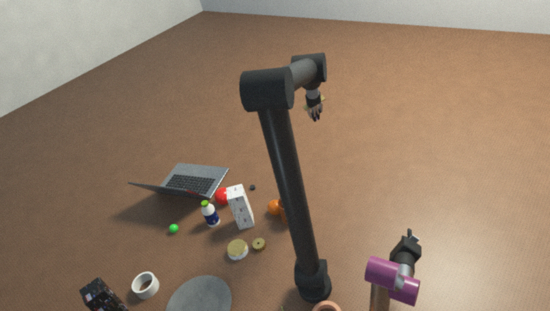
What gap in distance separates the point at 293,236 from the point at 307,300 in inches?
12.41

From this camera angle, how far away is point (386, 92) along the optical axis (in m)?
2.155

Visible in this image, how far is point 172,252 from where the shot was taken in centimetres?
154.2

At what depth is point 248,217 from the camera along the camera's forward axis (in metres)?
1.520

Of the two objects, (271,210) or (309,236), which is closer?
(309,236)

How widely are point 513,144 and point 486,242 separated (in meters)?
0.589

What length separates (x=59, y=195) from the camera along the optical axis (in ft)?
6.635

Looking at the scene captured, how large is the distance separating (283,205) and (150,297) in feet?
2.530

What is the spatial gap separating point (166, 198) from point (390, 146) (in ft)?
3.816

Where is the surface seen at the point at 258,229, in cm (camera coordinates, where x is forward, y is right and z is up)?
(154.2, -7.1, -32.1)

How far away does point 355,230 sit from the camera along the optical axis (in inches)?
56.51

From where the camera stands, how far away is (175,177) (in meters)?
1.913

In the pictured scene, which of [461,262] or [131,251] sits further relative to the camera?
[131,251]

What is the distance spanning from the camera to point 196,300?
133.7 cm

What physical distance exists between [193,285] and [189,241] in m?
0.231

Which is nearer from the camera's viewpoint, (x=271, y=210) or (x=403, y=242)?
(x=403, y=242)

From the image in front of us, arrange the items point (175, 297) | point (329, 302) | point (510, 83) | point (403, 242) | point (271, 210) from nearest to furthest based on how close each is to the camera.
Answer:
point (403, 242), point (329, 302), point (175, 297), point (271, 210), point (510, 83)

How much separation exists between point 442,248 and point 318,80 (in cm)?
76.8

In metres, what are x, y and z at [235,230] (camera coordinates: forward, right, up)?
(1.562, -0.172, -0.331)

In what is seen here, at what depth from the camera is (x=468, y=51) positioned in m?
2.324

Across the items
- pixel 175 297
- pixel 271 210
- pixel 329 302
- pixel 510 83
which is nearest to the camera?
pixel 329 302

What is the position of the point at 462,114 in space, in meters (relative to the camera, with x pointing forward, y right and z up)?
(1.853, 0.976, 0.214)

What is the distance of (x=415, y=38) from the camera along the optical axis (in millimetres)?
2618
